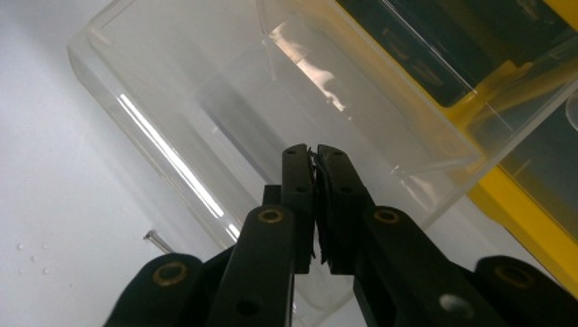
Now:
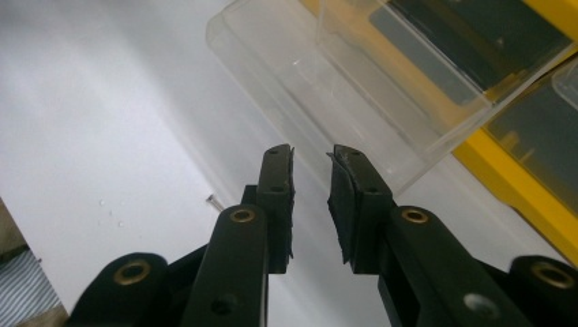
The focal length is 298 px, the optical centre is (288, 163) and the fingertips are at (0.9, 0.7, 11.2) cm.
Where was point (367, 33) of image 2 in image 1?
[328, 15]
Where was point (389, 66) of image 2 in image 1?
[358, 54]
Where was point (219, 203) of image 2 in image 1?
[160, 239]
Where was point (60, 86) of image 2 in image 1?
out of view
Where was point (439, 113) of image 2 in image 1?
[420, 115]
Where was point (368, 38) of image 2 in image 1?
[331, 22]
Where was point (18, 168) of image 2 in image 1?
out of view
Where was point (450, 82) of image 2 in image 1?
[433, 76]
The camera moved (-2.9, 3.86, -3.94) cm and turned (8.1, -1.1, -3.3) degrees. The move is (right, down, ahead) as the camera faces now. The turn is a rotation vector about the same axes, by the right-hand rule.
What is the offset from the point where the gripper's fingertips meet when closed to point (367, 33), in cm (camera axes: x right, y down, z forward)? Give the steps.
Match in image 1: (328, 15)
Lens distortion: small
With the camera's turn undone = (328, 15) rotated by (-8.1, 1.1, 3.3) degrees = (338, 67)
Disparity in y = 67 − 33 = 34 px
Pixels from centre = 67 − 163 = -96 px
Depth = (focal length × move down − pixels from centre × move ahead) / disparity = (298 × 3.86 − (-96) × (-3.94)) / 34 = (1150.28 − 378.24) / 34 = 772.04 / 34 = 22.7 cm
Right of the camera = (x − centre x) × depth / focal length = (367 − 288) × 22.7 / 298 = 6.0 cm
Down from the camera = (y − centre y) × depth / focal length = (33 − 163) × 22.7 / 298 = -9.9 cm
From the fingertips = (right, down, depth) − fingertips = (6.0, -9.9, 22.7) − (0.9, 0.7, 11.2) = (5.1, -10.6, 11.5) cm
Between the fingers? no
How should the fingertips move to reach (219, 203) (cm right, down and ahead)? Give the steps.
Match in image 1: (160, 239)
Lens distortion: small
With the camera's turn undone = (160, 239) rotated by (-8.1, 1.1, 3.3) degrees = (155, 277)
Disparity in y = 277 − 203 = 74 px
Pixels from centre = 277 − 163 = 114 px
Depth = (focal length × move down − pixels from centre × move ahead) / disparity = (298 × 3.86 − 114 × (-3.94)) / 74 = (1150.28 − (-449.16)) / 74 = 1599.44 / 74 = 21.6 cm
Right of the camera = (x − centre x) × depth / focal length = (219 − 288) × 21.6 / 298 = -5.0 cm
Down from the camera = (y − centre y) × depth / focal length = (203 − 163) × 21.6 / 298 = 2.9 cm
From the fingertips = (right, down, depth) − fingertips = (-5.0, 2.9, 21.6) − (0.9, 0.7, 11.2) = (-5.9, 2.2, 10.4) cm
Between the fingers? no
